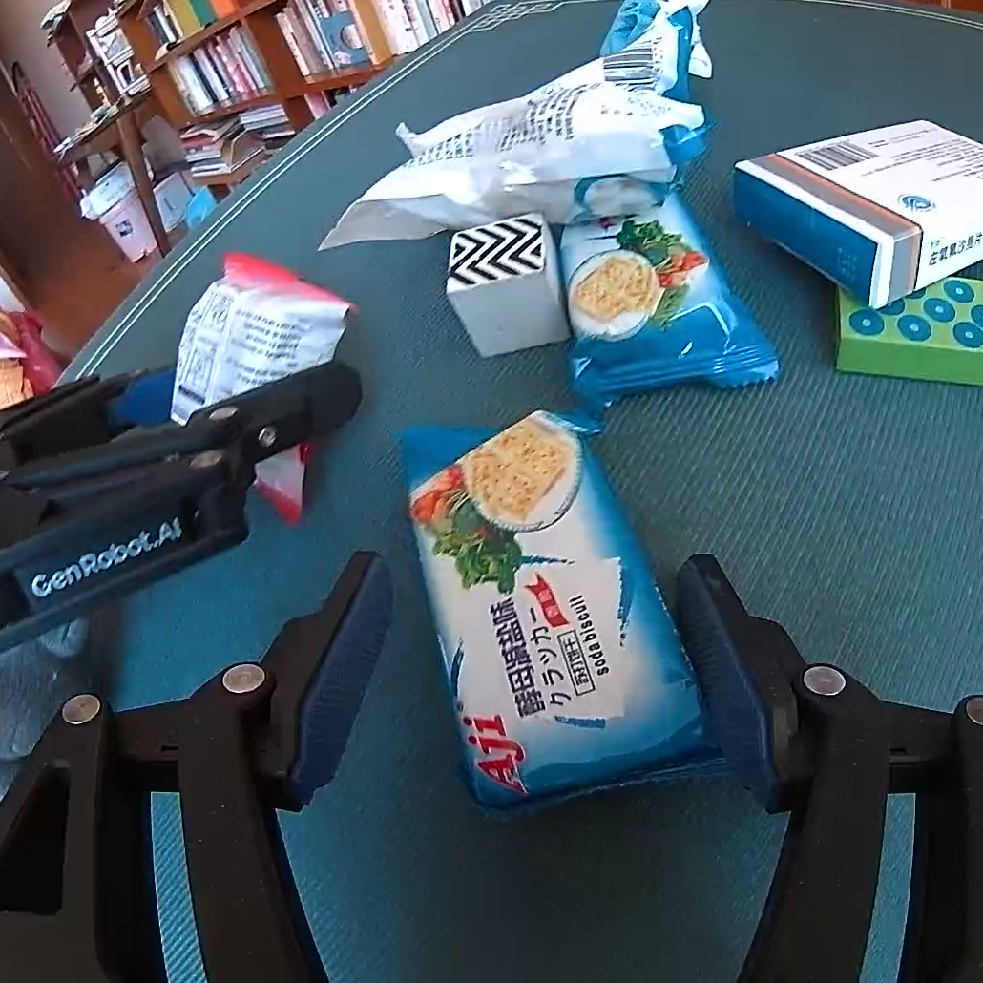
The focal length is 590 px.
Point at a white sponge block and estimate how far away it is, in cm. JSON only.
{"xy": [505, 294], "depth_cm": 16.7}
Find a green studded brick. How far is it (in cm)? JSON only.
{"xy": [955, 328], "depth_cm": 12.5}
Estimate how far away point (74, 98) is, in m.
2.104
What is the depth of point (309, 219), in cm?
29.7
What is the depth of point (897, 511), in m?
0.118
